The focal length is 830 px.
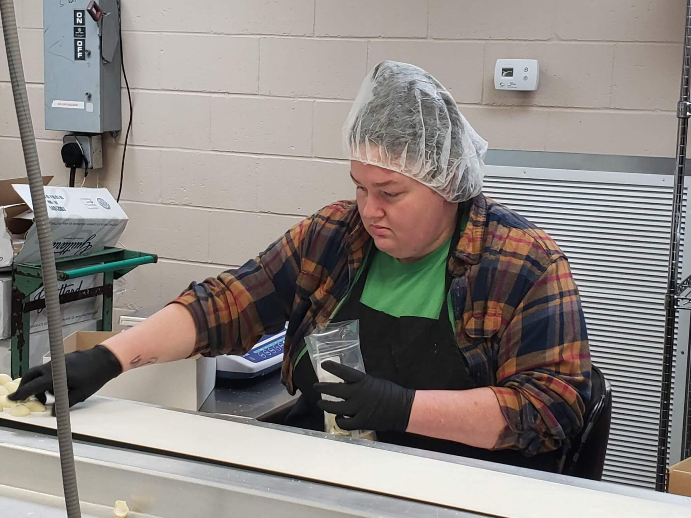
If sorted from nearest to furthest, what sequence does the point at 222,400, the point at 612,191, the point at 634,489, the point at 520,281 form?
the point at 634,489
the point at 520,281
the point at 222,400
the point at 612,191

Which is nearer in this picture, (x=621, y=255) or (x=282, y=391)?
(x=282, y=391)

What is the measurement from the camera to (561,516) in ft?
2.81

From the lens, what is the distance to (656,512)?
873 mm

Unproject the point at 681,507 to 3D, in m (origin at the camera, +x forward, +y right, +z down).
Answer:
(0.89, 0.36, 0.26)

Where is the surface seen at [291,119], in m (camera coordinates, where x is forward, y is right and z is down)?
(2.75, -0.18, -0.46)

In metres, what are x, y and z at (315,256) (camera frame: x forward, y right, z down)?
(1.71, -0.06, 0.00)

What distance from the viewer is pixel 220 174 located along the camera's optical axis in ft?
9.37

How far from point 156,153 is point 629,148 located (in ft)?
5.20

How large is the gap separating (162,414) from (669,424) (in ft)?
5.78

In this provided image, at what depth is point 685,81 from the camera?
2059 mm

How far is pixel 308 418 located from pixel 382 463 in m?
0.73

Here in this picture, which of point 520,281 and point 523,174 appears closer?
point 520,281

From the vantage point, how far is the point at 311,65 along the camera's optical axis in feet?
8.84

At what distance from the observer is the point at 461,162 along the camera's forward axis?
1.57 meters

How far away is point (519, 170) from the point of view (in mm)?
2521

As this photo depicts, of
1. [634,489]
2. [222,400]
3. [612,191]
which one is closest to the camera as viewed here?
[634,489]

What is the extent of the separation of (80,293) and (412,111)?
1242 millimetres

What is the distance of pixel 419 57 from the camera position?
2.57m

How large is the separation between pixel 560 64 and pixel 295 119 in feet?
2.84

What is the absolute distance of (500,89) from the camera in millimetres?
2466

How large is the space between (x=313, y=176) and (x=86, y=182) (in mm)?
877
